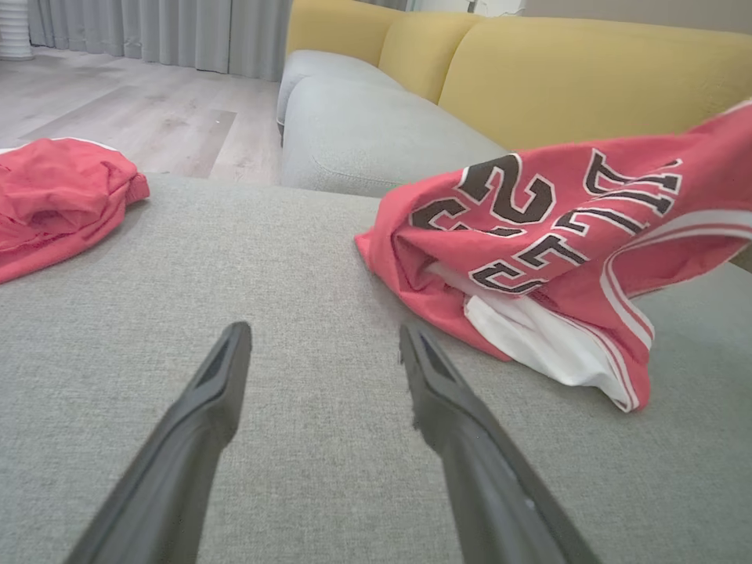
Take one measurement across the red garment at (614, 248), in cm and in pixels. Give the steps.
Real span ≈ 15.4 cm
Edges: (587, 144), (646, 365)
Apparent span = sqrt((646 - 587)^2 + (365 - 144)^2) = 229 px
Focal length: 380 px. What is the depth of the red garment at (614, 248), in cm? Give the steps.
Distance = focal length * real span / apparent span = 380 * 15.4 / 229 = 25.6 cm
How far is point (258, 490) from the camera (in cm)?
17.5
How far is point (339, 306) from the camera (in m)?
0.275
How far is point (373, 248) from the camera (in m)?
0.287
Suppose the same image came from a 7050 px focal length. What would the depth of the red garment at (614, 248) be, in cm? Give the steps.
Distance = focal length * real span / apparent span = 7050 * 15.4 / 229 = 474.1 cm
